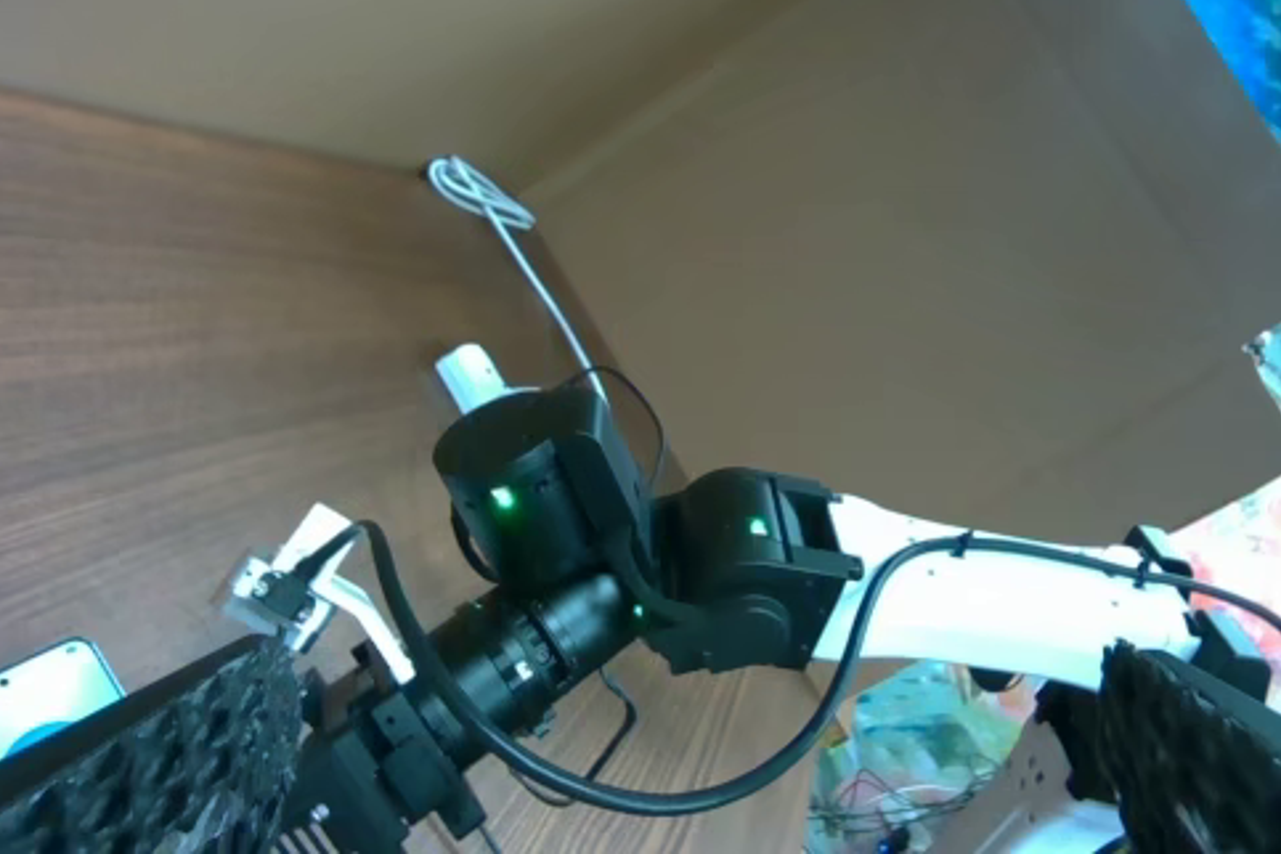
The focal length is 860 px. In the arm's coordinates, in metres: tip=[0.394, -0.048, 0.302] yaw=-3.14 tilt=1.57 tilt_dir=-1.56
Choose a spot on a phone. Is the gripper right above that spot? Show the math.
Phone: pixel (14, 706)
Going straight down, the gripper lands: below the picture
Gap right in the picture ~ -0.011 m
Gap up in the picture ~ 0.159 m
Picture right, in the arm's axes = (cos(yaw), sin(yaw)) = (cos(-3.14), sin(-3.14)) = (-1.000, -0.002)
Picture up, in the arm's axes = (-sin(yaw), cos(yaw)) = (0.002, -1.000)
Move = gap right * picture right + gap up * picture up = -0.011 * (-1.000, -0.002) + 0.159 * (0.002, -1.000) = (0.011, -0.159) m
Target = tip + move = (0.394, -0.048) + (0.011, -0.159) = (0.405, -0.207) m
Distance to move = sqrt(0.011**2 + (-0.159)**2) = 0.159 m
Lined up (within 0.02 m)? 0.159 >= 0.02, so no
